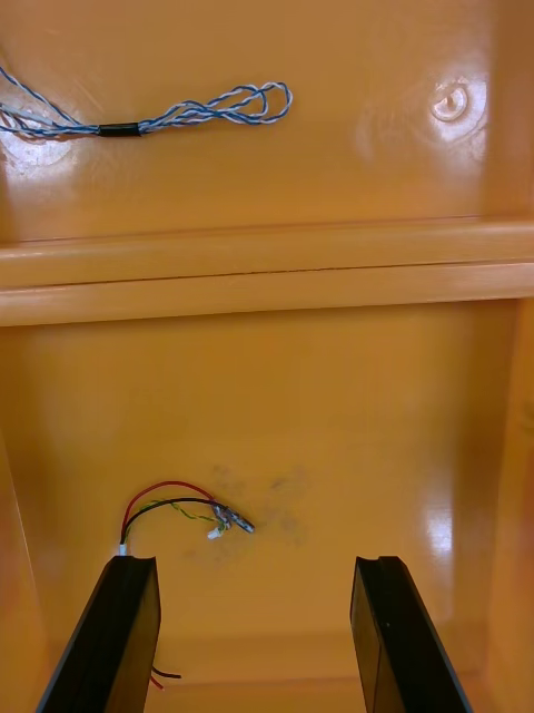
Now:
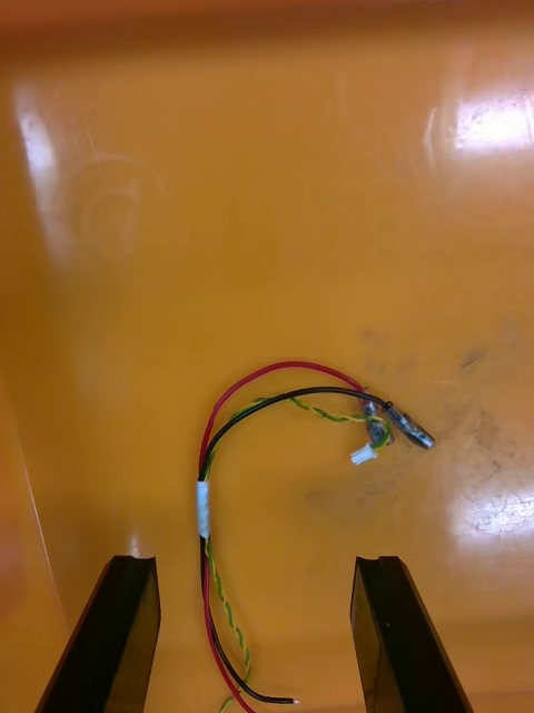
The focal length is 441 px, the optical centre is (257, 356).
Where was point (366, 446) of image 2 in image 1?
[215, 529]
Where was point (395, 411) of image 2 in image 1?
[230, 511]
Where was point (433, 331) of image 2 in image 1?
[252, 469]
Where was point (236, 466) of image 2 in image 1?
[142, 536]
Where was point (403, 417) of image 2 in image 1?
[235, 515]
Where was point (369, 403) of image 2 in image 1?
[216, 506]
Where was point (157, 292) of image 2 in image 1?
[97, 444]
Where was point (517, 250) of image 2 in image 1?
[297, 428]
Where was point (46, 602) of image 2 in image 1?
[30, 609]
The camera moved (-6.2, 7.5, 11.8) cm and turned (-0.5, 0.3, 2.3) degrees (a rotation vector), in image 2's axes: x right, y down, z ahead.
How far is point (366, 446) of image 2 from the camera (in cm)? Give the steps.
In image 1: (215, 529)
Lens distortion: small
With the camera's turn undone = (215, 529) rotated by (0.5, -0.3, -2.3) degrees = (220, 526)
Parallax in x = 220 − 366 = -146 px
Pixels from centre = 220 − 257 = -37 px
Depth = (focal length × move right − pixels from centre × move ahead) ÷ parallax = (441 × (-6.2) − (-37) × 11.8) ÷ (-146) = (-2734.2 − (-436.6)) ÷ (-146) = -2297.6 ÷ (-146) = 15.7 cm
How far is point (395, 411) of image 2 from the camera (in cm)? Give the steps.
In image 1: (230, 511)
Lens distortion: small
With the camera's turn undone = (230, 511) rotated by (0.5, -0.3, -2.3) degrees = (234, 508)
Parallax in x = 234 − 395 = -161 px
Pixels from centre = 234 − 257 = -23 px
Depth = (focal length × move right − pixels from centre × move ahead) ÷ parallax = (441 × (-6.2) − (-23) × 11.8) ÷ (-161) = (-2734.2 − (-271.4)) ÷ (-161) = -2462.8 ÷ (-161) = 15.3 cm
